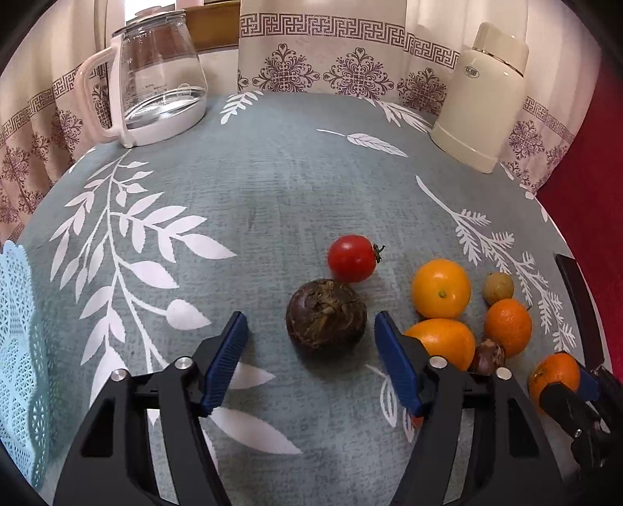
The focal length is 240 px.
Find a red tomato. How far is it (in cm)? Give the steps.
Position in the image: (352, 258)
Edge pixels: (329, 247), (374, 270)
Size in the image = sqrt((374 - 329)^2 + (270 - 247)^2) = 51 px
True size ≈ 3.0 cm
Depth = focal length * true size / size in the image = 240 * 3.0 / 51 = 14.1 cm
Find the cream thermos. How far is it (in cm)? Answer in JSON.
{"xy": [481, 97], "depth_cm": 21.3}
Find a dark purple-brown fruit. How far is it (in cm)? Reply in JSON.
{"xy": [326, 321], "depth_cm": 10.4}
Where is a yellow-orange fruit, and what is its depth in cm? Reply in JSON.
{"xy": [441, 288], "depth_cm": 11.3}
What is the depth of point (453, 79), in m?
0.242
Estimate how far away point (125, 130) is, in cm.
21.9
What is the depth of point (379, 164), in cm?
23.4
